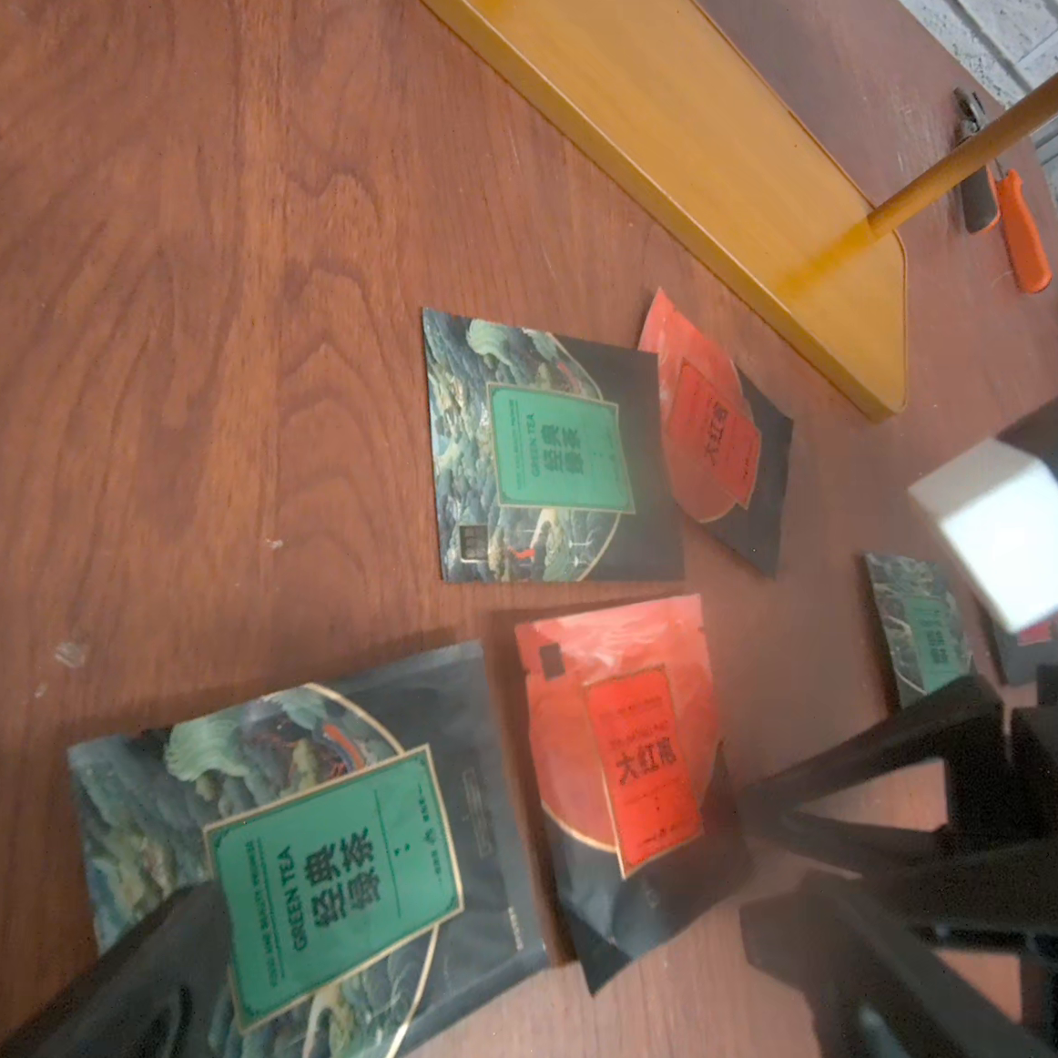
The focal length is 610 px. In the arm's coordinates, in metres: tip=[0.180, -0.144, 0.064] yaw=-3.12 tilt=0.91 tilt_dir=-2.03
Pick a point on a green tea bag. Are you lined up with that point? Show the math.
Green tea bag: pixel (336, 861)
Spot straight below the gripper: (388, 854)
Error right in the image ~ -0.012 m
Error up in the image ~ 0.000 m
Image right, in the arm's axes = (cos(yaw), sin(yaw)) = (cos(-3.12), sin(-3.12)) = (-1.000, -0.022)
Image up, in the arm's axes = (-sin(yaw), cos(yaw)) = (0.022, -1.000)
Move = error right * image right + error up * image up = -0.012 * (-1.000, -0.022) + 0.000 * (0.022, -1.000) = (0.012, 0.000) m
Target = tip + move = (0.180, -0.144) + (0.012, 0.000) = (0.192, -0.144) m
Distance to move = sqrt(0.012**2 + 0.000**2) = 0.012 m
Lined up (within 0.02 m)? 0.012 < 0.02, so yes
